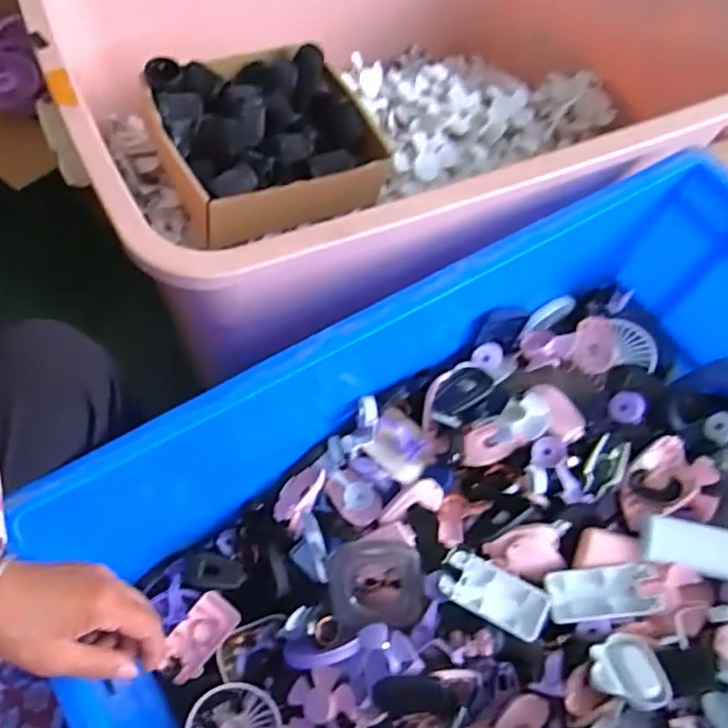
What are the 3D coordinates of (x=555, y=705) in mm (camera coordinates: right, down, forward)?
(172, 311, 573)

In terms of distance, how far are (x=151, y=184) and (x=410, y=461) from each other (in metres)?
0.421

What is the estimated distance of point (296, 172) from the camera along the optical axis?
0.666m

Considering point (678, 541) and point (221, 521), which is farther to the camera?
point (221, 521)

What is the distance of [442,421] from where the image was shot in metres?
0.634

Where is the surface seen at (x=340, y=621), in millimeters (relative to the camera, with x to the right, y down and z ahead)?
(-23, 252, 603)

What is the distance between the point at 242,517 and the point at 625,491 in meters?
0.380

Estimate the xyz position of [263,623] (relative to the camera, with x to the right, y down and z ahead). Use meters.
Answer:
(-0.106, 0.274, 0.645)

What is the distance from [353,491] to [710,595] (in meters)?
0.333

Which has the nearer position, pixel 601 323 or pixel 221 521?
pixel 221 521

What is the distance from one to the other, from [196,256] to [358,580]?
33.9 centimetres

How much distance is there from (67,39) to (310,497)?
57.3 cm

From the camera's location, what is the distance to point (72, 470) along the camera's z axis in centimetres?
42.7

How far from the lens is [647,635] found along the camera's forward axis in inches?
22.80

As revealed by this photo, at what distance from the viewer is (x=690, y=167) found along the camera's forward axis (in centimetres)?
65.6

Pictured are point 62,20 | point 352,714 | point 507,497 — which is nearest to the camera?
point 352,714

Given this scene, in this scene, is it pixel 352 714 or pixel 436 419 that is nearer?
pixel 352 714

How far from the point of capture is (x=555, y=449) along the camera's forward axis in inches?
24.57

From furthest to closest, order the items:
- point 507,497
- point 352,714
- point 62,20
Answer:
point 62,20, point 507,497, point 352,714

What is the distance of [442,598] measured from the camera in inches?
23.23

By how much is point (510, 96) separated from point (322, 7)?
27.6cm

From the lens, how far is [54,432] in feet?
1.334

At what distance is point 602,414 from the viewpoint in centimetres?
68.2
